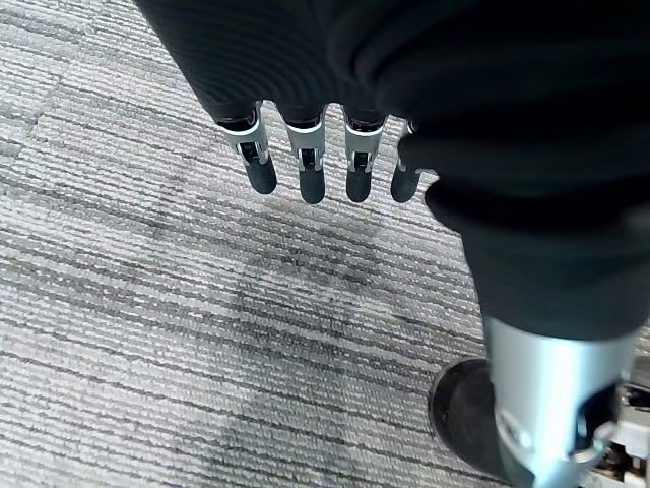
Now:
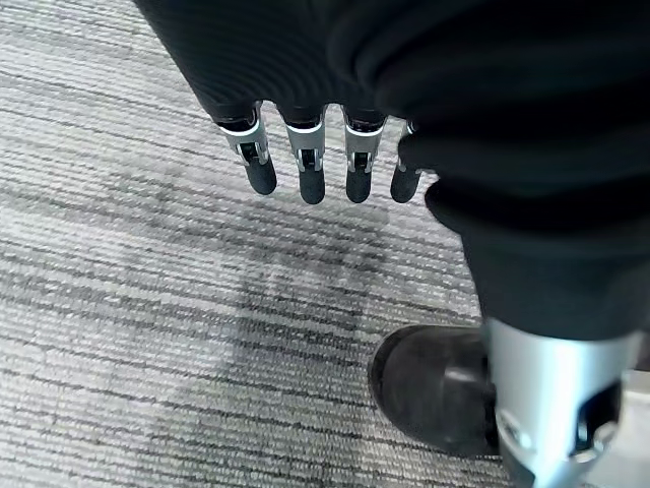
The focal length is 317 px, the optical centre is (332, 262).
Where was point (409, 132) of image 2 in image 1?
on the gripper
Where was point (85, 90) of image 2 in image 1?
[175, 116]
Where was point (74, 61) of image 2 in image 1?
[164, 87]
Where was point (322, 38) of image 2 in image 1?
on the gripper
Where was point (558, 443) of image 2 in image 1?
on the gripper
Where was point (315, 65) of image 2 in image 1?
on the gripper
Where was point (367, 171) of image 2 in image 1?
on the gripper
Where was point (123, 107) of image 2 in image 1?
[209, 134]
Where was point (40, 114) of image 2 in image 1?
[132, 135]
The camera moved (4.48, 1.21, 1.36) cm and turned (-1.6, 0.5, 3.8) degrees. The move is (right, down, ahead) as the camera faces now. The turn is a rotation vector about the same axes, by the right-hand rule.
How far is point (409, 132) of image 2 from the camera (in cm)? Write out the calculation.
Match in image 1: it moves with the camera, so can't triangulate
Estimated depth ~ 6.9 cm
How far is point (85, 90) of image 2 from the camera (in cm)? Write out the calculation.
Match in image 1: (175, 116)
Lens distortion: small
Corrected for the turn = (175, 116) rotated by (1.6, -0.5, -3.8) degrees = (160, 116)
Parallax in x = 160 - 85 = 75 px
Pixels from centre = 160 - 332 = -172 px
Depth = (focal length * move right - pixels from centre * move ahead) / parallax = (317 * 4.48 - (-172) * 1.36) / 75 = (1420.16 - (-233.92)) / 75 = 1654.08 / 75 = 22.1 cm
